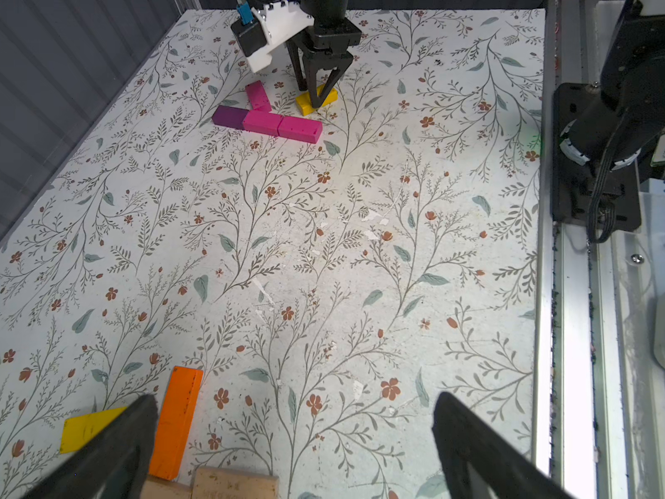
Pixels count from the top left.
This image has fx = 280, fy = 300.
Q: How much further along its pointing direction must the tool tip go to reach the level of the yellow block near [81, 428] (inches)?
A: The yellow block near [81, 428] is 4.5 in ahead.
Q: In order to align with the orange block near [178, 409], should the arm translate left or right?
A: Left!
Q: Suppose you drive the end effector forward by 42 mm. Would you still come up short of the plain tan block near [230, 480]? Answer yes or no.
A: yes
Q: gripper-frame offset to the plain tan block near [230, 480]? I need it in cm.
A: The gripper should go 5.4 cm left, 19.2 cm down and 7.0 cm forward.
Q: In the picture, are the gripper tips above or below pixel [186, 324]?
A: The gripper tips appear below pixel [186, 324] in the picture.
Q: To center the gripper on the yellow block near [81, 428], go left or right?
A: Should be left.
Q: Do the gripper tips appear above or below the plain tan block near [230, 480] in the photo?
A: In the photo, the gripper tips are above the plain tan block near [230, 480].
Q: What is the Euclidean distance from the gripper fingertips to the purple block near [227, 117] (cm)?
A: approx 43.8 cm
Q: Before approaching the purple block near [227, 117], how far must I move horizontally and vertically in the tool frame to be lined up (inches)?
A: The sideways and vertical offset from the gripper's axis to the purple block near [227, 117] is 4.0 in left and 2.4 in up.
